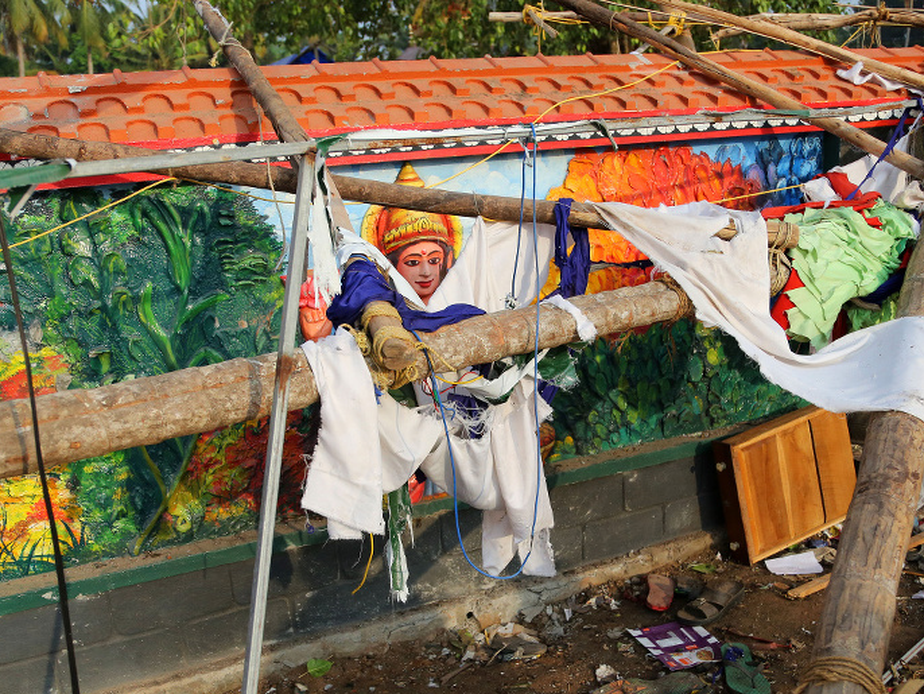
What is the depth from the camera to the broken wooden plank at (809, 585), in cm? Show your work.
Edges: (786, 594), (832, 574)
True size across the view ~ 32.2 cm
Size in pixels = sqrt((832 - 786)**2 + (594 - 574)**2) = 50 px
Focal length ~ 840 px
Depth = focal length * true size / size in pixels = 840 * 32.2 / 50 = 541.0 cm
